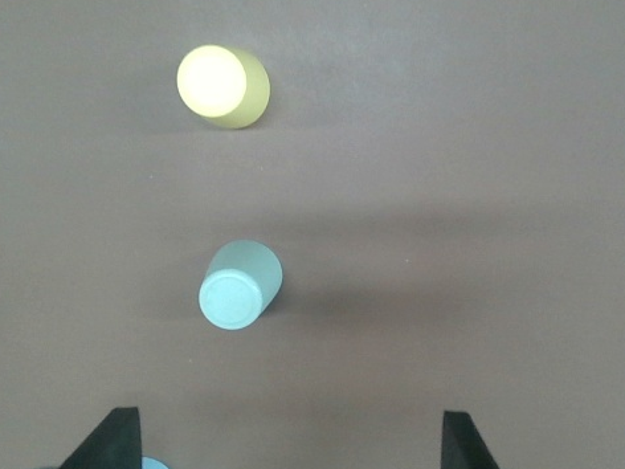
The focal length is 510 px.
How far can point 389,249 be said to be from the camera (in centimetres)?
52.0

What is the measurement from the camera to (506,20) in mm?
470

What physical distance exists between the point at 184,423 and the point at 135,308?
5.58 inches

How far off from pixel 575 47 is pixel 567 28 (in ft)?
0.06

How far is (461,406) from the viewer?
0.55 m

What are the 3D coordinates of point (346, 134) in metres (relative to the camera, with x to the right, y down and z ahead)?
(0.033, -0.097, 0.500)

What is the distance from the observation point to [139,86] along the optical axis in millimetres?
502

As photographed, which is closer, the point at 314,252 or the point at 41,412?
the point at 314,252

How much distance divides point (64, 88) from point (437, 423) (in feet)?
1.70

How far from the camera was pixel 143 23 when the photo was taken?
490 millimetres

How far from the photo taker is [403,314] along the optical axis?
20.99 inches

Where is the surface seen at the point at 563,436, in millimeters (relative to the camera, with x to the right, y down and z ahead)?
(277, 223, 550)

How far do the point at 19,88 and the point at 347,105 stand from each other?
32.2cm

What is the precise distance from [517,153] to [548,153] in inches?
1.22

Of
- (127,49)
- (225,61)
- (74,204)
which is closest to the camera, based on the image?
(225,61)

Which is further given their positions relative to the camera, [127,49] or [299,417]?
[299,417]

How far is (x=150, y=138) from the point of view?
0.51 metres

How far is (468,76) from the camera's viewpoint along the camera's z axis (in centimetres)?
48.2

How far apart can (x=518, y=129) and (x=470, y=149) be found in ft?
0.16

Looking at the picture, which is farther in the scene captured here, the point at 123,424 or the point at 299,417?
the point at 299,417

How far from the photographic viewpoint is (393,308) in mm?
532

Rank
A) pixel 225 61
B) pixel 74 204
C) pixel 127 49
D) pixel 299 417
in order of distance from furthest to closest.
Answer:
pixel 299 417 → pixel 74 204 → pixel 127 49 → pixel 225 61

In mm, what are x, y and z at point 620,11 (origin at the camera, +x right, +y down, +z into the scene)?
(286, -208, 463)
